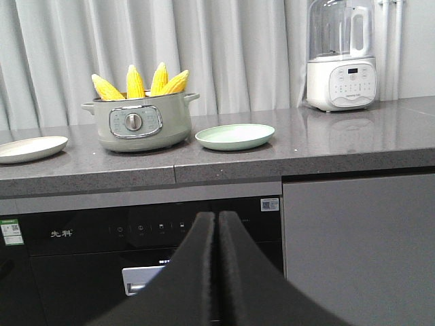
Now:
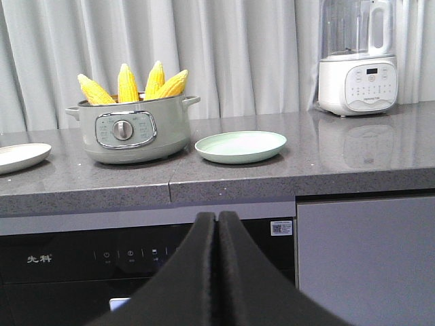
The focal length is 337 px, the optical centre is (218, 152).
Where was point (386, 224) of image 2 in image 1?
[358, 200]
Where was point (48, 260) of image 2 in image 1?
[69, 234]
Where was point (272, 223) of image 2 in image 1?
[262, 200]
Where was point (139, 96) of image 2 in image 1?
[145, 93]
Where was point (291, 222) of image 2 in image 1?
[278, 199]
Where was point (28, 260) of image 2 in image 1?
[52, 235]
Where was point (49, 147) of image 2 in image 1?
[66, 139]
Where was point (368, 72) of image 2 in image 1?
[349, 71]
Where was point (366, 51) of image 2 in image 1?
[348, 53]
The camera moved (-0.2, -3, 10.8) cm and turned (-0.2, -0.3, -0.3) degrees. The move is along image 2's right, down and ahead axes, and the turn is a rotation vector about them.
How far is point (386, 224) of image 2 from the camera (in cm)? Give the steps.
In image 1: (358, 200)
Lens distortion: small
Without the rotation = (358, 200) rotated by (0.2, 0.3, 0.3) degrees = (360, 200)
Shift in x = 360 - 386 = -26 px
Pixels from centre = 360 - 218 = 142 px
Depth = (focal length * move right - pixels from centre * move ahead) / shift = (337 * (-0.2) - 142 * 10.8) / (-26) = (-67.4 - 1533.6) / (-26) = -1601 / (-26) = 61.6 cm
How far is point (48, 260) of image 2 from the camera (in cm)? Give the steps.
In image 1: (69, 234)
Lens distortion: small
Without the rotation = (69, 234) rotated by (0.2, 0.3, 0.3) degrees = (71, 232)
Shift in y = 232 - 260 = -28 px
Pixels from centre = 232 - 152 = 80 px
Depth = (focal length * move down - pixels from centre * move ahead) / shift = (337 * (-3) - 80 * 10.8) / (-28) = (-1011 - 864) / (-28) = -1875 / (-28) = 67.0 cm
